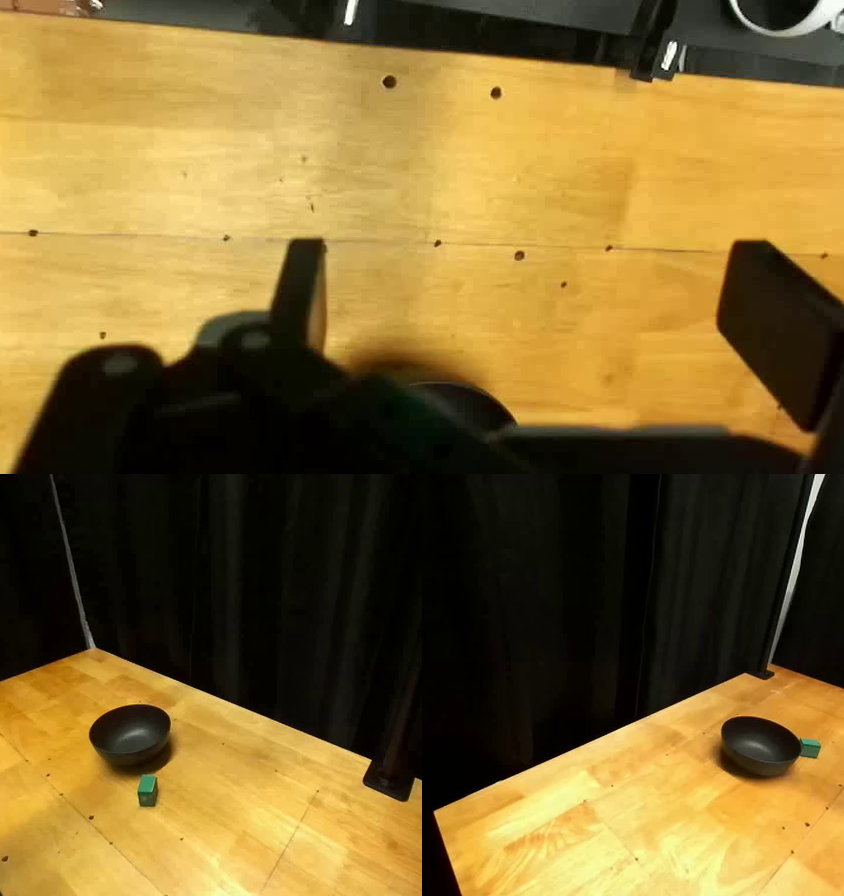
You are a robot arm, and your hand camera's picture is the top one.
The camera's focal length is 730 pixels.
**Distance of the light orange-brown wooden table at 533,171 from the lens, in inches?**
24 inches

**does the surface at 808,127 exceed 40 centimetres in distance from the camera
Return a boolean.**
true

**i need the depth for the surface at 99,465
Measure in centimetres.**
8 centimetres

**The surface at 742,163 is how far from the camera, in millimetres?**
658 millimetres

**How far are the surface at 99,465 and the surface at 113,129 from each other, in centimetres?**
48 centimetres

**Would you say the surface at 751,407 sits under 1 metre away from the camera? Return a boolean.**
true

